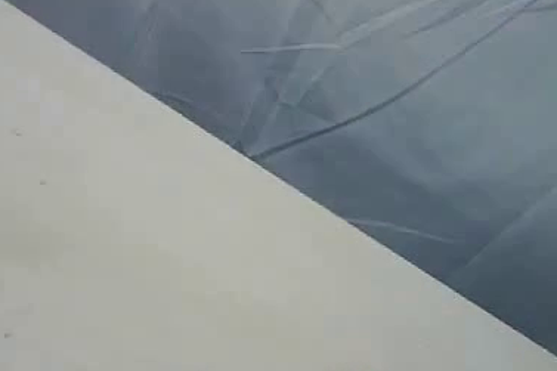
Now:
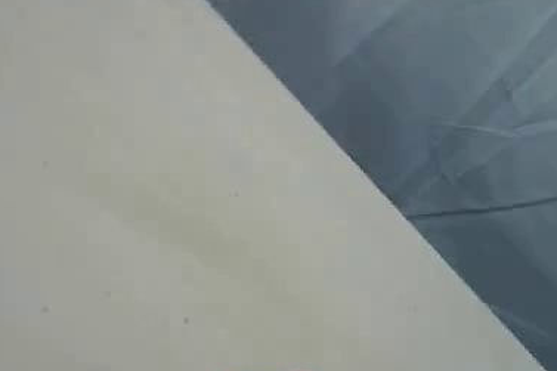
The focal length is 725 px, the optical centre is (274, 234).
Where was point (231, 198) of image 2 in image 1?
[38, 187]
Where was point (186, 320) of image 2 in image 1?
[5, 330]
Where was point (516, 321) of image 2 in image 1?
[389, 225]
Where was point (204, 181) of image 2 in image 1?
[1, 175]
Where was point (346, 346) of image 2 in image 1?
[201, 305]
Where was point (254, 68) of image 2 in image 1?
[42, 39]
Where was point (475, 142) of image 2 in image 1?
[303, 61]
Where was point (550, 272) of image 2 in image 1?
[407, 171]
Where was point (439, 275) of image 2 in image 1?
[293, 204]
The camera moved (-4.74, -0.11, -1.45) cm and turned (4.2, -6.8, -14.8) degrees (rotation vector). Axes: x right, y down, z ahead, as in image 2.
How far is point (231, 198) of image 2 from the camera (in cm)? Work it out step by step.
Same point in image 1: (38, 187)
Lens distortion: small
Without the rotation = (38, 187) rotated by (-4.2, 6.8, 14.8) degrees = (142, 194)
Shift in x = 142 - 231 = -89 px
Pixels from centre = 142 - 274 = -132 px
Depth = (focal length · move right - pixels from centre · move ahead) / shift = (725 · (-4.74) - (-132) · (-1.45)) / (-89) = (-3436.5 - 191.4) / (-89) = -3627.9 / (-89) = 40.8 cm
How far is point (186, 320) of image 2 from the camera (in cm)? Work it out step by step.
Same point in image 1: (5, 330)
Lens distortion: small
Without the rotation = (5, 330) rotated by (-4.2, 6.8, 14.8) degrees = (75, 320)
Shift in x = 75 - 186 = -111 px
Pixels from centre = 75 - 274 = -199 px
Depth = (focal length · move right - pixels from centre · move ahead) / shift = (725 · (-4.74) - (-199) · (-1.45)) / (-111) = (-3436.5 - 288.55) / (-111) = -3725.05 / (-111) = 33.6 cm
